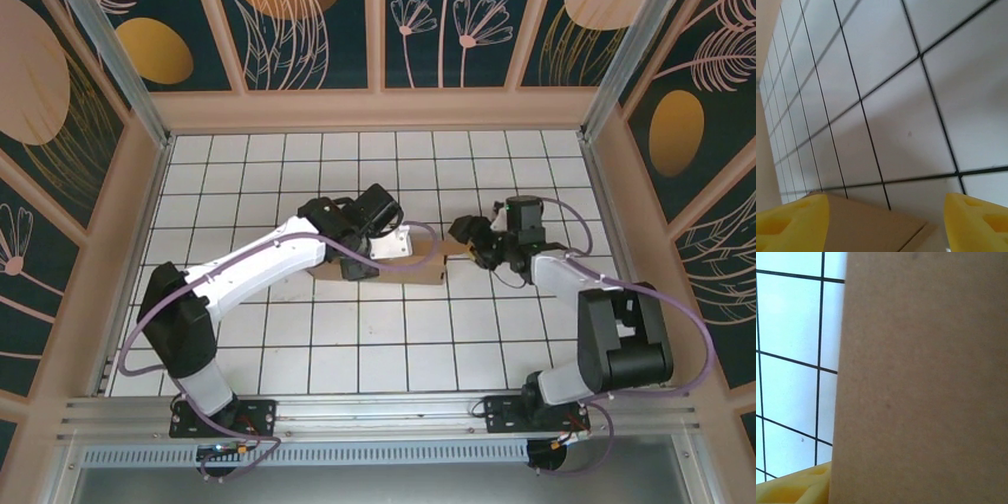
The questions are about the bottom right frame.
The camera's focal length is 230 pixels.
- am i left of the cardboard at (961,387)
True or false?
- true
